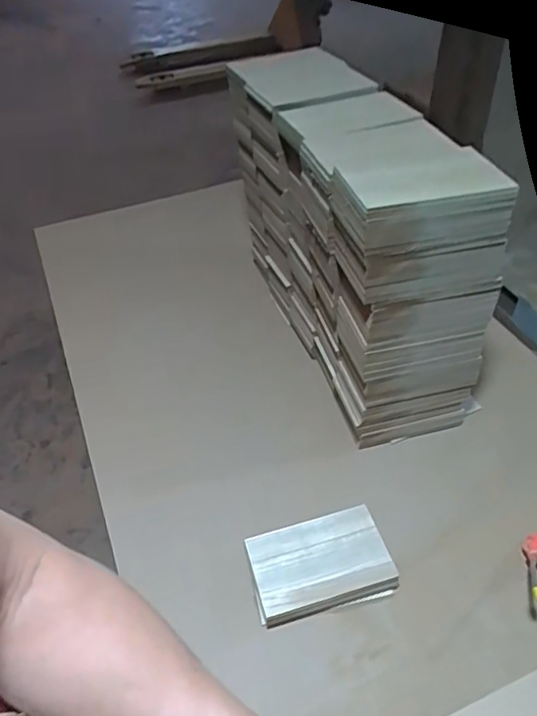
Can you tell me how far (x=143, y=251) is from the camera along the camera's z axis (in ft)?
4.694

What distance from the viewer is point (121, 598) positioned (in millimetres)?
359

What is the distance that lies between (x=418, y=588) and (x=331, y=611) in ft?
0.368

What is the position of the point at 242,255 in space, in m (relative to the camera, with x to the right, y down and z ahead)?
(-0.056, -0.221, 1.211)

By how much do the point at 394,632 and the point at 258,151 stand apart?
71.7cm

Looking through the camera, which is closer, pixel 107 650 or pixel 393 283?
pixel 107 650

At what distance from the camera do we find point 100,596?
0.353 meters

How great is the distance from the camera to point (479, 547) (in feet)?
2.346

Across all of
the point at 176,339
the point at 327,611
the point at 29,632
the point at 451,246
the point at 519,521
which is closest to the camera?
the point at 29,632

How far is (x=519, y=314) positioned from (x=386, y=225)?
1740mm

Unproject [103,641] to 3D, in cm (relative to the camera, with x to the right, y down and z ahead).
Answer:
(-10.0, 17.2, 34.0)

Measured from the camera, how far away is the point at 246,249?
122.6cm

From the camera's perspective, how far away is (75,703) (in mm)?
332

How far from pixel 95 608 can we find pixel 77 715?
59 millimetres

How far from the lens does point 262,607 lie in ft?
2.073

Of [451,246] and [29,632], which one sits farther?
[451,246]

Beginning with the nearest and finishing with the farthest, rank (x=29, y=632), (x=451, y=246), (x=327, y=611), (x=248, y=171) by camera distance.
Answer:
(x=29, y=632) < (x=451, y=246) < (x=327, y=611) < (x=248, y=171)

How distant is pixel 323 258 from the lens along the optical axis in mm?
730

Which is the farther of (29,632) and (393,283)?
(393,283)

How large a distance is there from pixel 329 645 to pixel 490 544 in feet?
0.805

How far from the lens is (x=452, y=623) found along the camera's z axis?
655mm

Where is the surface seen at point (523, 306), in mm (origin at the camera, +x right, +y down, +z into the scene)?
(942, -190, 2076)

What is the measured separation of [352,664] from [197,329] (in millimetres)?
933
